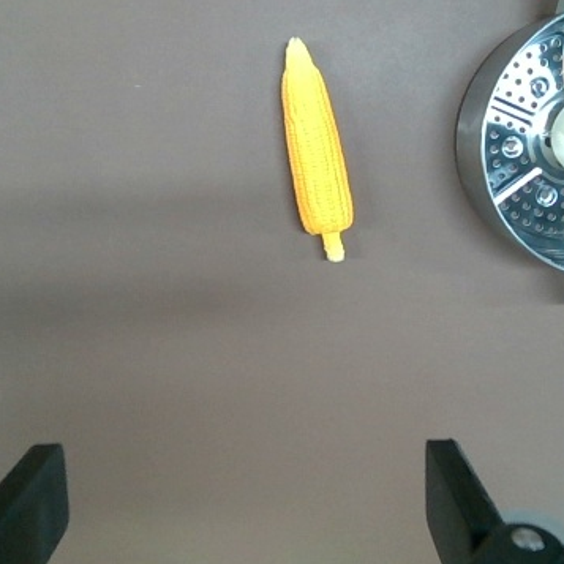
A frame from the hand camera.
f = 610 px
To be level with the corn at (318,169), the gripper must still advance 0.392 metres.
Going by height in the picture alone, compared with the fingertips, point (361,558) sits lower.
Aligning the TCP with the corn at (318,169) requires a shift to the right.
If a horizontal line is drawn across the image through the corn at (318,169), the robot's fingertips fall below it.
